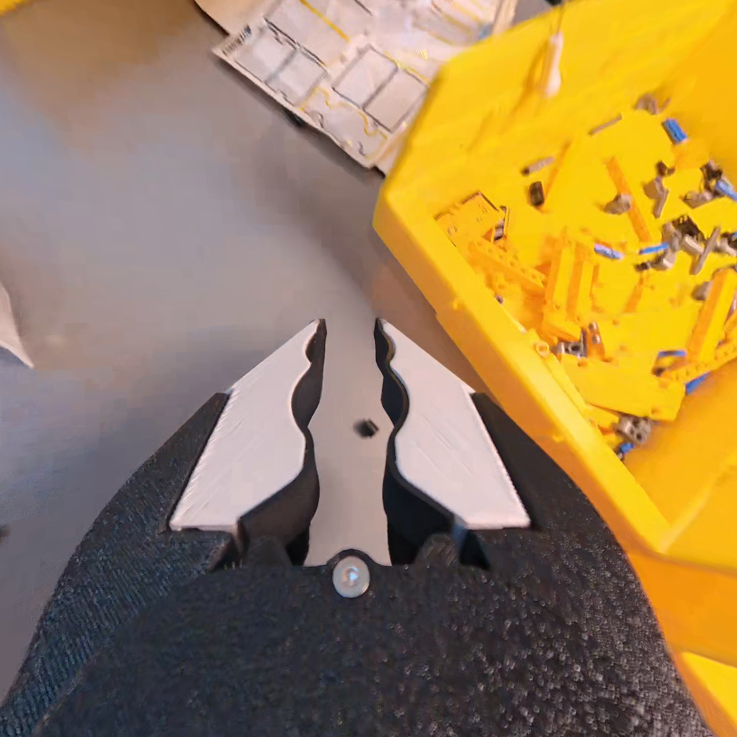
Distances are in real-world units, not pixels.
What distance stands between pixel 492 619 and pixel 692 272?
0.30 meters

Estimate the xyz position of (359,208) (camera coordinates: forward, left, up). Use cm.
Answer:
(21.2, 0.6, 10.2)

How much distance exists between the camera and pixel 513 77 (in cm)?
13.8

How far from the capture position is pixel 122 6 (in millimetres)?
205

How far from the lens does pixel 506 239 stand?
205 millimetres

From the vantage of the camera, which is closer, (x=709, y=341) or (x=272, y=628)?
(x=272, y=628)

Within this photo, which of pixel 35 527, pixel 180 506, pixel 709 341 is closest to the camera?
pixel 180 506

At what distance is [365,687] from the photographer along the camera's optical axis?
0.04 metres

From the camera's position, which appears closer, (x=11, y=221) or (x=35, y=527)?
(x=35, y=527)

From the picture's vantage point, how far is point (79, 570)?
5.5cm

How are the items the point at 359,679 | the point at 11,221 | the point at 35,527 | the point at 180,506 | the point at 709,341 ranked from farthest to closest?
the point at 709,341 > the point at 11,221 > the point at 35,527 > the point at 180,506 > the point at 359,679

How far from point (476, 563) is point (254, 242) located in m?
0.19

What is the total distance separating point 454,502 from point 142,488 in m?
0.06

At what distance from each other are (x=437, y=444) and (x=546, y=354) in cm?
14.2

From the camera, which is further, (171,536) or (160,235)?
(160,235)

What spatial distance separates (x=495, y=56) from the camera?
12.0 cm

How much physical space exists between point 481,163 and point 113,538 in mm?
220

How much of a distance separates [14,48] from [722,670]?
47.2 cm

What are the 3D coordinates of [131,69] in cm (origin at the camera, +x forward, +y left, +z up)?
(19.9, 14.8, 18.7)

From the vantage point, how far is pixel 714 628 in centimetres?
13.8

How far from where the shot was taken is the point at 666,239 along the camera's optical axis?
24.0 cm

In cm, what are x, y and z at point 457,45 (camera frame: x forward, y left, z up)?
(22.2, -5.9, 21.7)

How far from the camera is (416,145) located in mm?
136
